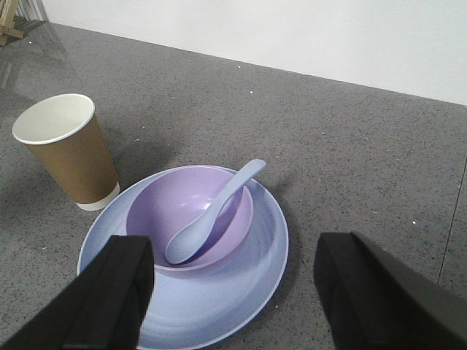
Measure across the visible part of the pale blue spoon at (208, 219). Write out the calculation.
Real size ≈ 15.0 cm
Edge pixels: (168, 261), (265, 163)
Size in pixels = sqrt((265 - 168)^2 + (261 - 163)^2) = 138 px
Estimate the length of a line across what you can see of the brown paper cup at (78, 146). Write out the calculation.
Real size ≈ 8.0 cm
Edge pixels: (49, 173), (100, 126)
Size in pixels = sqrt((100 - 49)^2 + (173 - 126)^2) = 69 px
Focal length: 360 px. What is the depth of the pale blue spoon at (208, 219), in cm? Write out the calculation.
Distance from the camera = focal length * real size / size in pixels = 360 * 15.0 / 138 = 39.1 cm
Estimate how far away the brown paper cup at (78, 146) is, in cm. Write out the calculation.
Distance from the camera = focal length * real size / size in pixels = 360 * 8.0 / 69 = 41.7 cm
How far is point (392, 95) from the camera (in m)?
0.58
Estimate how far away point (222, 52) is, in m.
0.73
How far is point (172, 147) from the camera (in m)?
0.55
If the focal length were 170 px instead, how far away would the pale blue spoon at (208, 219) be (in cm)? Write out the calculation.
Distance from the camera = focal length * real size / size in pixels = 170 * 15.0 / 138 = 18.5 cm
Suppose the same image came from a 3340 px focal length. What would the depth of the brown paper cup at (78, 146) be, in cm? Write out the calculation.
Distance from the camera = focal length * real size / size in pixels = 3340 * 8.0 / 69 = 387.2 cm
